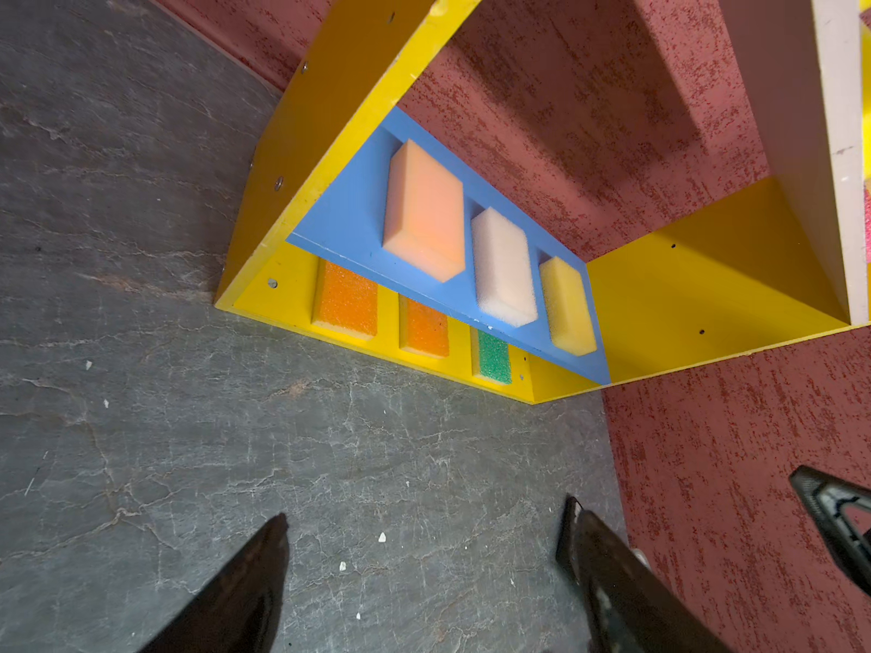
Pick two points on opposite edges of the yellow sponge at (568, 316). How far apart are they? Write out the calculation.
Real span ~ 12.0 cm
Opposite edges: (558, 258), (576, 355)
Span in the image = sqrt((576 - 558)**2 + (355 - 258)**2) = 99 px
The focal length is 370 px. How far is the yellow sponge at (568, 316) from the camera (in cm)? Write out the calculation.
Distance from the camera = focal length * real span / span in the image = 370 * 12.0 / 99 = 44.8 cm
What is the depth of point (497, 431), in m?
0.560
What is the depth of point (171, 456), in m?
0.284
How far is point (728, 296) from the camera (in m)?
0.466
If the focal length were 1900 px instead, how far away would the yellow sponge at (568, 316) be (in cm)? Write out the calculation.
Distance from the camera = focal length * real span / span in the image = 1900 * 12.0 / 99 = 230.3 cm
